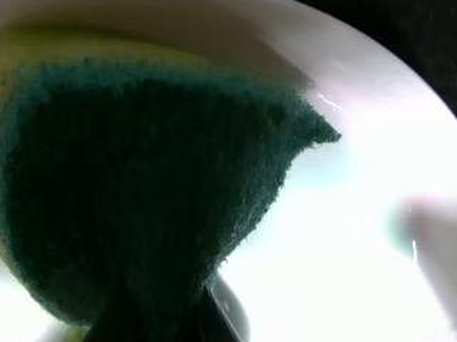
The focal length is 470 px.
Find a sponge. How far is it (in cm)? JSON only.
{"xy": [138, 142], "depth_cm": 9.2}
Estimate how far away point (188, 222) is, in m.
0.090
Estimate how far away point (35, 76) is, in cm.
9.2
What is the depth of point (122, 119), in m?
0.092
